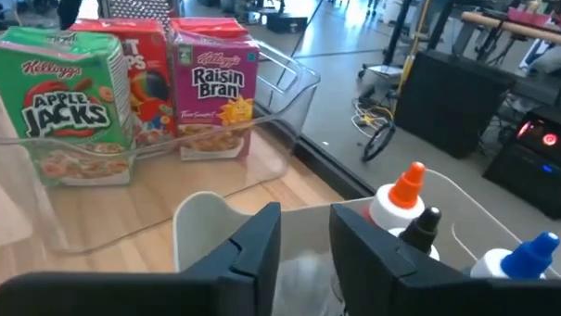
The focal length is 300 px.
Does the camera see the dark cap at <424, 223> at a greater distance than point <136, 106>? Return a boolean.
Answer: False
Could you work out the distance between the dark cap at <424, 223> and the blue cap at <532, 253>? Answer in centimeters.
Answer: About 5.2 cm.
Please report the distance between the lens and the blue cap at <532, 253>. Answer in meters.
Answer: About 0.140 m.
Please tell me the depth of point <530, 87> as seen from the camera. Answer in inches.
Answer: About 72.7 in.
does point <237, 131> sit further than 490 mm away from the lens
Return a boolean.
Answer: False
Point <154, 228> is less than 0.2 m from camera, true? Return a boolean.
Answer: False
